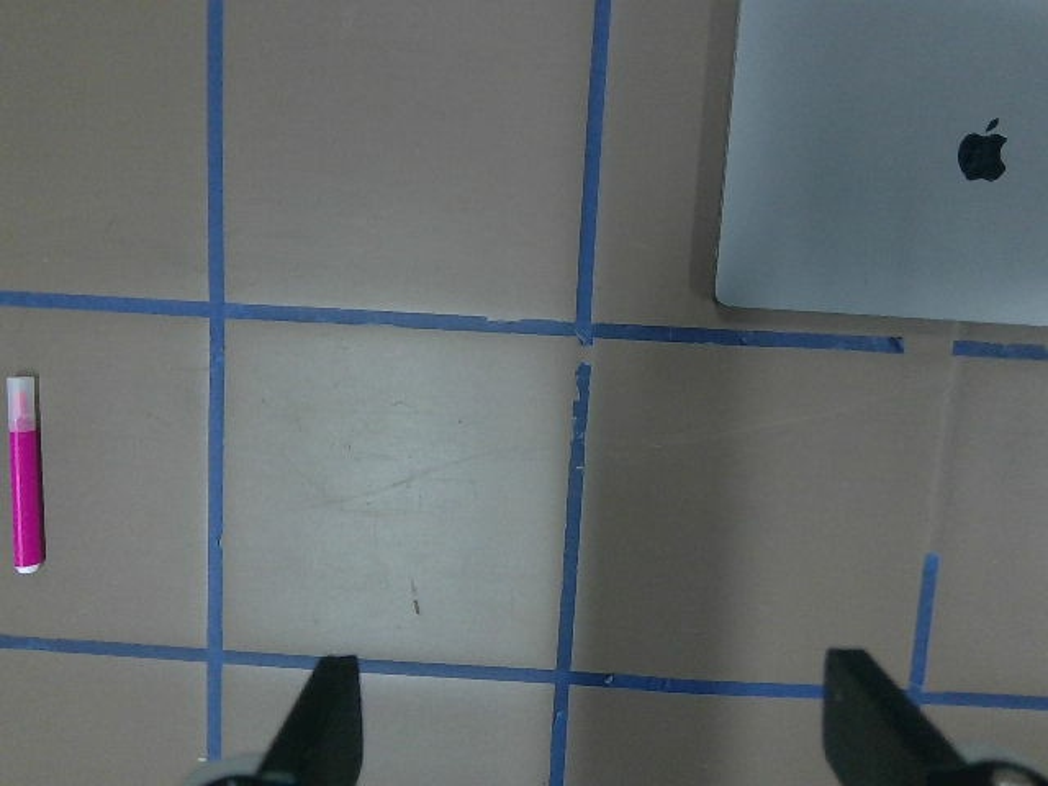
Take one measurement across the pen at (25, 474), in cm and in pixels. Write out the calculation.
True size: about 13.1 cm
Opposite edges: (22, 375), (29, 571)
Apparent size = sqrt((29 - 22)^2 + (571 - 375)^2) = 196 px
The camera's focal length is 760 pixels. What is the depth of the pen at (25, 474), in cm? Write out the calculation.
Depth = focal length * true size / apparent size = 760 * 13.1 / 196 = 50.8 cm
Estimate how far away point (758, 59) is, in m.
0.452
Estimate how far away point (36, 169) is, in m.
0.475
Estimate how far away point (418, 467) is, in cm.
49.7
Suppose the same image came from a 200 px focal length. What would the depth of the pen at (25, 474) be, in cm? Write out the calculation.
Depth = focal length * true size / apparent size = 200 * 13.1 / 196 = 13.4 cm
